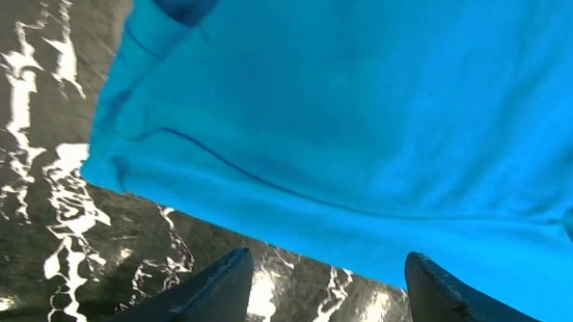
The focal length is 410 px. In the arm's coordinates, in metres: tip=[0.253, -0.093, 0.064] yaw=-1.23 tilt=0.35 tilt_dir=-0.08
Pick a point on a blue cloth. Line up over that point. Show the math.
Blue cloth: pixel (354, 113)
Spot straight below the gripper: (314, 198)
Gap right in the picture ≈ 0.018 m
Gap up in the picture ≈ 0.040 m
Picture right, in the arm's axes = (cos(yaw), sin(yaw)) = (cos(-1.23), sin(-1.23)) = (0.334, -0.942)
Picture up, in the arm's axes = (-sin(yaw), cos(yaw)) = (0.942, 0.334)
Move = gap right × picture right + gap up × picture up = 0.018 × (0.334, -0.942) + 0.040 × (0.942, 0.334) = (0.044, -0.004) m
Goal = tip + move = (0.253, -0.093) + (0.044, -0.004) = (0.297, -0.097) m
Distance to move = √(0.044² + (-0.004)²) = 0.044 m
Lined up already (within 0.02 m)? 0.044 ≥ 0.02, so no
